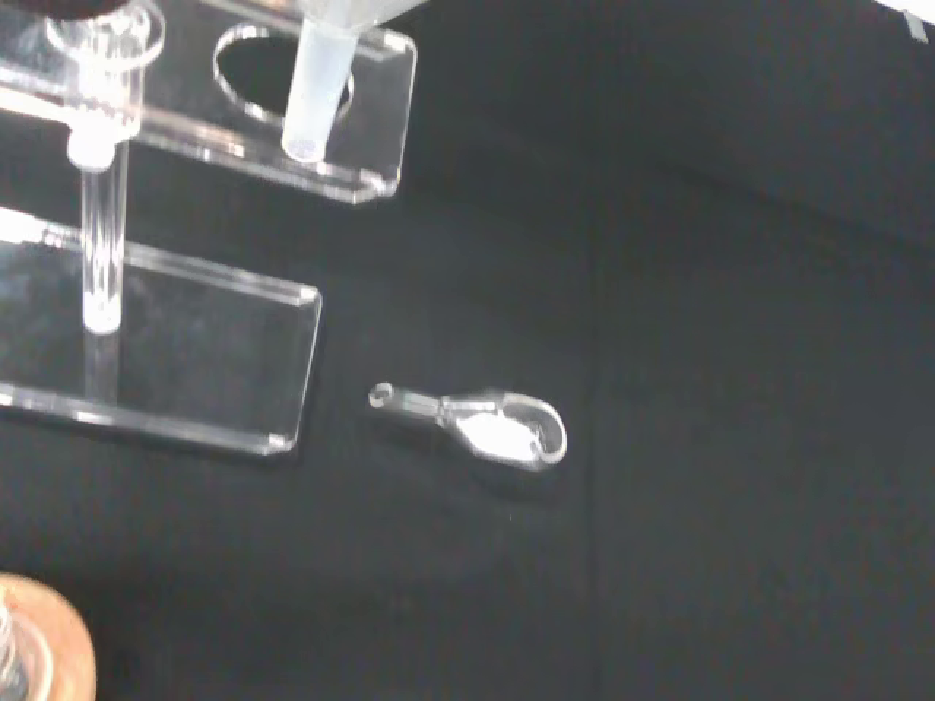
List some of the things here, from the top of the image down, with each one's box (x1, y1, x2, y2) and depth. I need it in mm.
- clear glass spoon: [368, 383, 567, 472], 470 mm
- round wooden object: [0, 574, 96, 701], 330 mm

